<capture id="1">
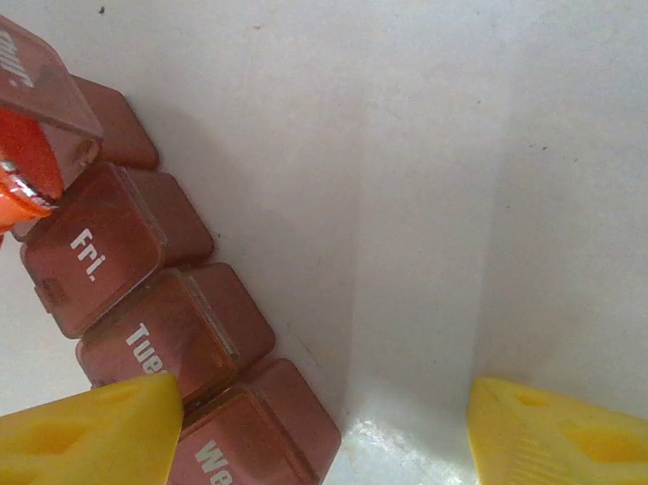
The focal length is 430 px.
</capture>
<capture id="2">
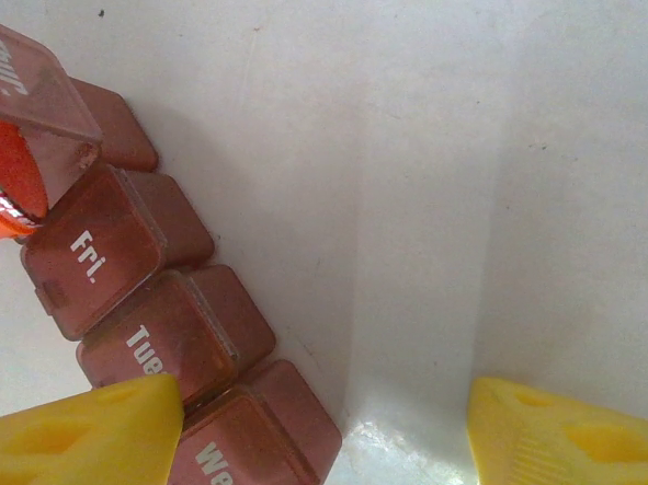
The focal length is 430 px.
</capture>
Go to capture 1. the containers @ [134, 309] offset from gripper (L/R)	Left: 1.6 in.
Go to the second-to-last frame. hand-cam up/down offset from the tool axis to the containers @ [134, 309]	Up: 0.7 in.
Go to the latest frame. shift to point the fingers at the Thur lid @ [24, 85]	Left: 2.3 in / up: 2.5 in.
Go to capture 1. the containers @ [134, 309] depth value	3.7 in.
